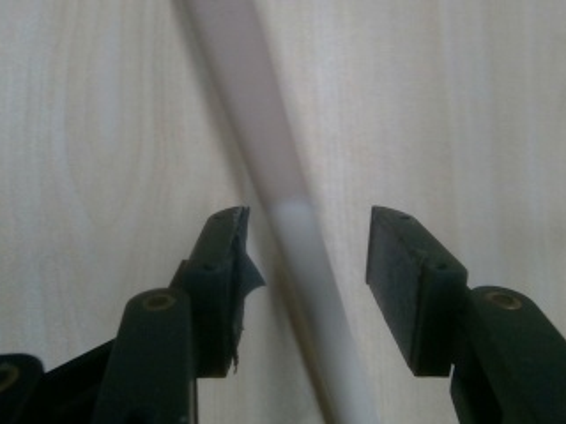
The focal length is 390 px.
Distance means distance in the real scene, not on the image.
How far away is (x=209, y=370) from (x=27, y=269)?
0.285 ft

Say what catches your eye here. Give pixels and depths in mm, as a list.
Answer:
- pale wooden handle (289, 230): 138 mm

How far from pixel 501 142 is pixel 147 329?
0.150m

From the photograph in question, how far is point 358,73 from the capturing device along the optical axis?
0.146 metres

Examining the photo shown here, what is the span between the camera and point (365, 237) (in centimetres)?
14.3

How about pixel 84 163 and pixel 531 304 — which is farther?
pixel 84 163

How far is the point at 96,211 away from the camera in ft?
0.419

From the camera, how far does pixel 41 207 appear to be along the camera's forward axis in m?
0.125

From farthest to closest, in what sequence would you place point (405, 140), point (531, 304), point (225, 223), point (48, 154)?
1. point (405, 140)
2. point (48, 154)
3. point (225, 223)
4. point (531, 304)

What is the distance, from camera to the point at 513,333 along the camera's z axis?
0.061m

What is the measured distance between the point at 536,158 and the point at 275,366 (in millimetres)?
131

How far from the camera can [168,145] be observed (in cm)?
13.3

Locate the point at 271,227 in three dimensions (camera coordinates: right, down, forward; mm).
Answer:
(-4, 5, 137)

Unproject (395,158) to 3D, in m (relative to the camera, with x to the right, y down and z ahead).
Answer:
(0.042, -0.020, 0.146)

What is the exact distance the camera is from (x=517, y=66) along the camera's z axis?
157 mm

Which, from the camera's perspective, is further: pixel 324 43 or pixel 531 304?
pixel 324 43

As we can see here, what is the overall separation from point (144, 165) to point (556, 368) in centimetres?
12.2

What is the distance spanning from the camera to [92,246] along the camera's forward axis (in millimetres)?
127
